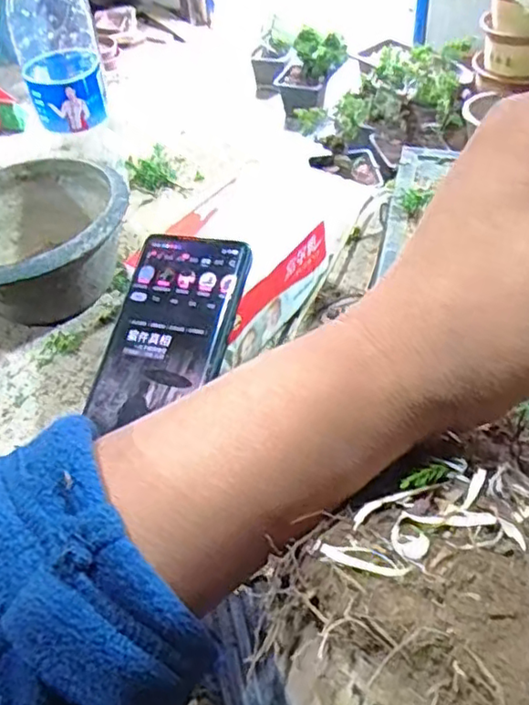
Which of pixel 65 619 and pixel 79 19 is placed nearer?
pixel 65 619

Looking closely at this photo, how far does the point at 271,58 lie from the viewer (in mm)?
1868

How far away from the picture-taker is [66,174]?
0.508 meters

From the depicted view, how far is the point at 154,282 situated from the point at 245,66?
2053 mm

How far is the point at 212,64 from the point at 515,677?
2319 mm

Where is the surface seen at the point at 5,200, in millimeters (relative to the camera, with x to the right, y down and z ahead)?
(-207, -122, 506)

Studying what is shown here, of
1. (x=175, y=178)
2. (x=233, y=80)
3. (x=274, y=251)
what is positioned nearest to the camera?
(x=274, y=251)

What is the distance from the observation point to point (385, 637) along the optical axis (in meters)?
0.153

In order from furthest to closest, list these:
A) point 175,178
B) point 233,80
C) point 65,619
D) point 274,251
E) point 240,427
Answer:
1. point 233,80
2. point 175,178
3. point 274,251
4. point 240,427
5. point 65,619

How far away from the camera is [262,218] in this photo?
1.494 feet

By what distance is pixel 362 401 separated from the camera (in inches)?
6.91

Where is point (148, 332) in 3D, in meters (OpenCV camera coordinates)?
(-0.072, -0.013, 0.393)

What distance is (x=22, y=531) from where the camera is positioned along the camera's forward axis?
0.164 meters

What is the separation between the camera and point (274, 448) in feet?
0.573

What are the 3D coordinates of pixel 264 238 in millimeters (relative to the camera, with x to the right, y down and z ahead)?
(0, -80, 447)

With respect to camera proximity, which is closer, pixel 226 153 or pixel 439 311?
pixel 439 311

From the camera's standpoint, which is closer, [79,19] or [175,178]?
[79,19]

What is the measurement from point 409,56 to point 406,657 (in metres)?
1.682

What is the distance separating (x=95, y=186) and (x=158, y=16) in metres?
1.896

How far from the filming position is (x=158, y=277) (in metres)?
0.401

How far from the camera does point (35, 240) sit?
0.530 m

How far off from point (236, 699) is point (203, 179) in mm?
477

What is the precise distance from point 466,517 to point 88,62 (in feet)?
1.497
